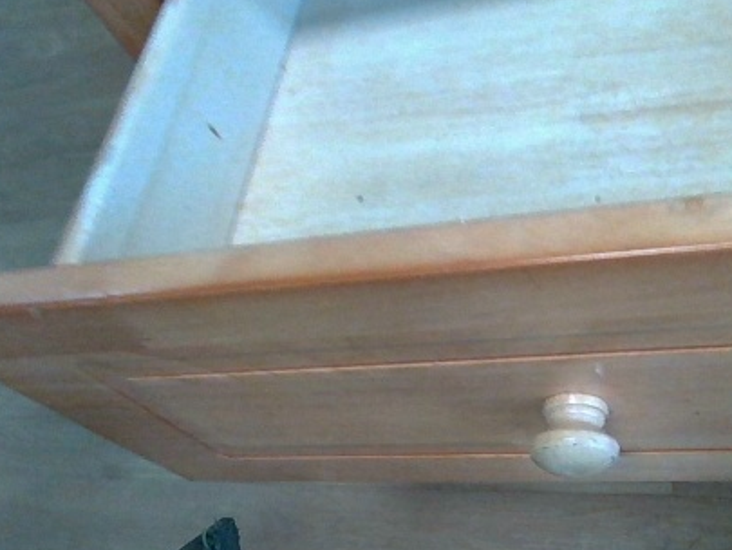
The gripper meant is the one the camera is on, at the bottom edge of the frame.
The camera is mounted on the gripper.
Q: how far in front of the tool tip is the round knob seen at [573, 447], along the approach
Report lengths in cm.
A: Approximately 7.9cm
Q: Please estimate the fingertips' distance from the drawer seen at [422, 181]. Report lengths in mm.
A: Approximately 243mm
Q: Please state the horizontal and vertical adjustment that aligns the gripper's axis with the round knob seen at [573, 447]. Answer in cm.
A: Right by 1.9cm, then down by 4.1cm
